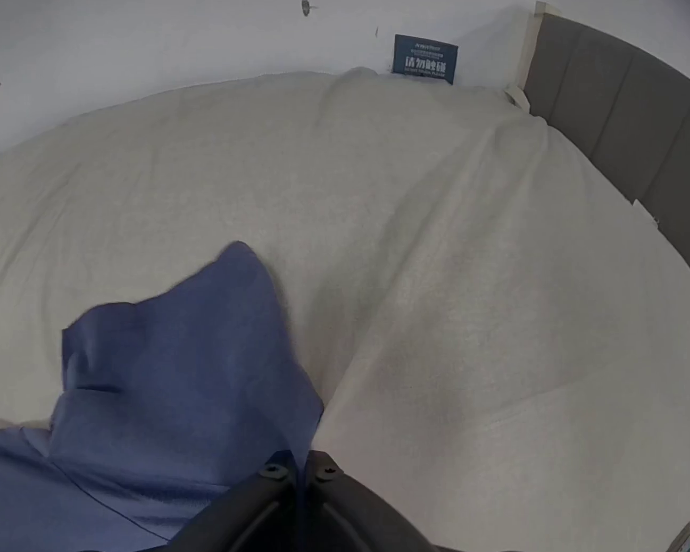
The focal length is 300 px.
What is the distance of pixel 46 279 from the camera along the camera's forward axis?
18.8cm

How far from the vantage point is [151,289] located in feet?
0.633

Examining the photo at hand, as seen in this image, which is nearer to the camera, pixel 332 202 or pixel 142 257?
pixel 142 257

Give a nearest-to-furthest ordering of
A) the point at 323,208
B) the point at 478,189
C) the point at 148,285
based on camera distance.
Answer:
the point at 148,285 < the point at 323,208 < the point at 478,189

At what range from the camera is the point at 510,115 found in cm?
53.5

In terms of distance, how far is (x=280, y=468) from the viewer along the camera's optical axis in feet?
0.271

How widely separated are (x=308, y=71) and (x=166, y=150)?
492 millimetres

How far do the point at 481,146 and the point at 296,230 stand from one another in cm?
29.8

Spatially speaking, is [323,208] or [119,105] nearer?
[323,208]

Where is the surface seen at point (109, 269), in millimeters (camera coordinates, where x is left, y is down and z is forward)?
(194, -13, 201)

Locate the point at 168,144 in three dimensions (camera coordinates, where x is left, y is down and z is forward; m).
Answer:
(0.233, -0.192, 0.349)

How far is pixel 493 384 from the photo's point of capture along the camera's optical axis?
16.8cm

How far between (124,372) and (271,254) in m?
0.130

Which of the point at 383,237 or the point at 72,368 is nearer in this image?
the point at 72,368

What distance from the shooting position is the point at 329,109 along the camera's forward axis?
43.0cm

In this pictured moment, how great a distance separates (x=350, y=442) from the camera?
5.55 inches

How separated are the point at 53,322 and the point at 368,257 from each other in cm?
26.0

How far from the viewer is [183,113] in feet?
1.441

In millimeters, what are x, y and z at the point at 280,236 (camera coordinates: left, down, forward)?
(50, -32, 233)

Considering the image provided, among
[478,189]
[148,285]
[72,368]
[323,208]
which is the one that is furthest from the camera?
[478,189]

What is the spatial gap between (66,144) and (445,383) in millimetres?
741

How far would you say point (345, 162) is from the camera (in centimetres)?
31.2
